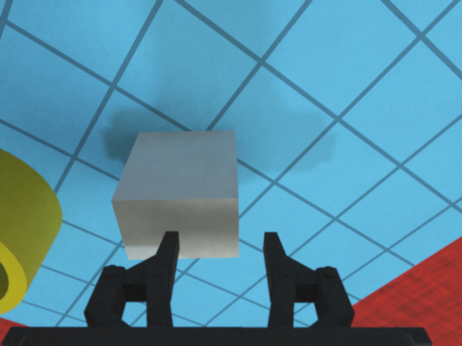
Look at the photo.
How far vertically does the block at [180, 194] sit from the gripper's forward line, in the gripper's own frame? A rough figure will do.
2 cm up.
Tell me whether the block at [180, 194] sits left of the fingers.
Yes.
How far to go forward till I'm level with the surface at [4, 185]? A rough figure will do.
4 cm.
How far is it, along the gripper's heading, from the fingertips to the surface at [438, 292]? A rough figure will do.
7 cm.
Approach-axis distance from fingertips to the surface at [349, 41], please. A rough figure will do.
5 cm.
Do I correct left or right to get aligned with the surface at [4, 185]?
Left.
Up or down from the gripper's aim in the wrist cam: how far to the surface at [438, 292]? A rough figure will do.
12 cm down.
